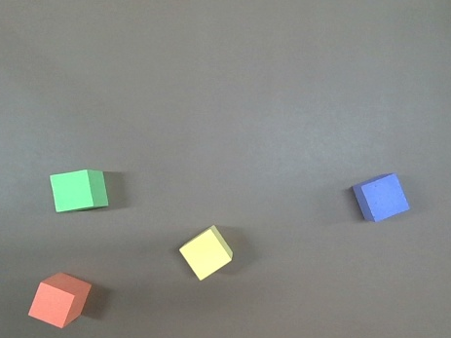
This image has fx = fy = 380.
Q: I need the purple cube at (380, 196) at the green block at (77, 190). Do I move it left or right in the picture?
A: Left.
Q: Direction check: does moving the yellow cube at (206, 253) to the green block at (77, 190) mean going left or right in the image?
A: Left.
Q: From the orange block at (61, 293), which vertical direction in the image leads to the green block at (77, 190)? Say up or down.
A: Up.
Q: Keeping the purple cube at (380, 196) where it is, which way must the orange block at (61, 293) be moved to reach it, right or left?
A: Right.
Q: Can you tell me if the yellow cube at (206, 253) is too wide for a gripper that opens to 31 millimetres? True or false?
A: True.
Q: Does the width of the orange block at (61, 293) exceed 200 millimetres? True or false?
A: False.
